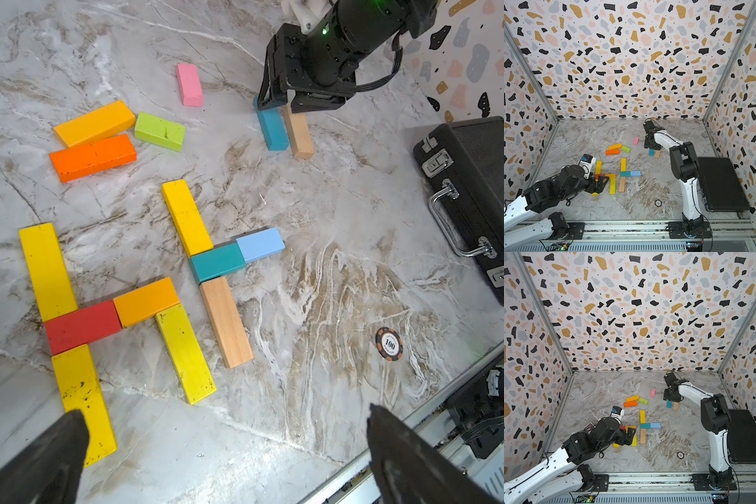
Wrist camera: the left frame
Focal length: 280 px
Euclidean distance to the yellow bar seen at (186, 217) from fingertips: 25.8cm
